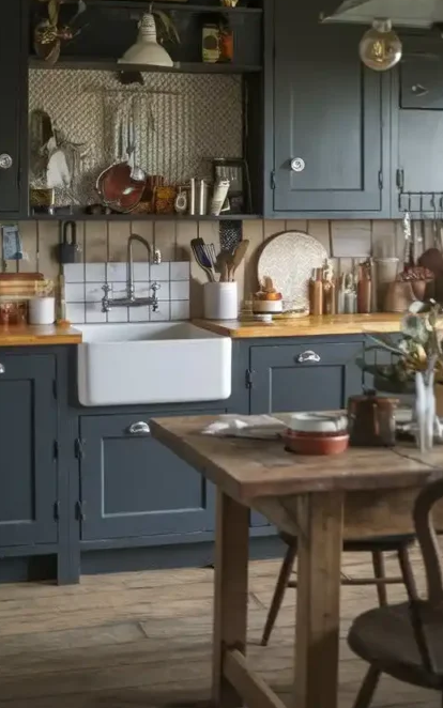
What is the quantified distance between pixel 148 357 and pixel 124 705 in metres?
1.34

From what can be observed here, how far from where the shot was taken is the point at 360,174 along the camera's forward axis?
4.57 metres

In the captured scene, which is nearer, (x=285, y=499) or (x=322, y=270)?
(x=285, y=499)

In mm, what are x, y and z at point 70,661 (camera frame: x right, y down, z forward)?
(-480, 970, 3370)

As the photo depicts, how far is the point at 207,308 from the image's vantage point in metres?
4.62

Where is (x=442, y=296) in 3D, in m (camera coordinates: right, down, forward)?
(1.06, -0.28, 5.10)

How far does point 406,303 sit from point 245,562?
2219 mm

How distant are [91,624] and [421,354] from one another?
164 centimetres

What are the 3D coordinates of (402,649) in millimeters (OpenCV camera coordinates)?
(387, 631, 2314)

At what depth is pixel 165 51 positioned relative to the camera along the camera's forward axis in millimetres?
4083

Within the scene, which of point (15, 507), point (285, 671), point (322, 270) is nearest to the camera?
point (285, 671)

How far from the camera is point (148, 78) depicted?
15.0 ft

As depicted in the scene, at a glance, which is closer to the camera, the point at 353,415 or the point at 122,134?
the point at 353,415

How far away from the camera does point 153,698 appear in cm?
311

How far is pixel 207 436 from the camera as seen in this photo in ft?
8.75

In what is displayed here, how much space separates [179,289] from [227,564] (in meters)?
1.98

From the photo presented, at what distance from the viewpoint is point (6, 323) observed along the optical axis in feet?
14.2

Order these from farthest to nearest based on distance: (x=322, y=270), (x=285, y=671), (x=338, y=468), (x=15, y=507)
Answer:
(x=322, y=270) → (x=15, y=507) → (x=285, y=671) → (x=338, y=468)

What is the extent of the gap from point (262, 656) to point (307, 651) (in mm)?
1087

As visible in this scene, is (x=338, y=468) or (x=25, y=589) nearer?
(x=338, y=468)

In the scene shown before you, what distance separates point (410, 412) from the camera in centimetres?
295

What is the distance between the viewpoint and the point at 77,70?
445 cm

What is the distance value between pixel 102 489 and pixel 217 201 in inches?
52.5
